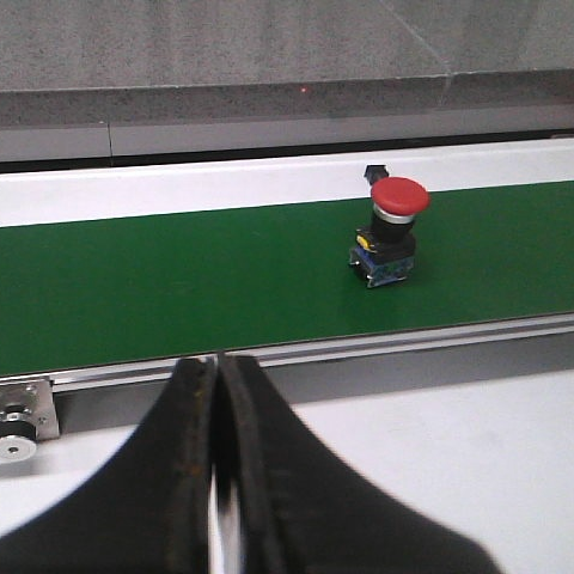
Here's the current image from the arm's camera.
the red button width across: 36 millimetres
the red button distance from lens: 387 millimetres
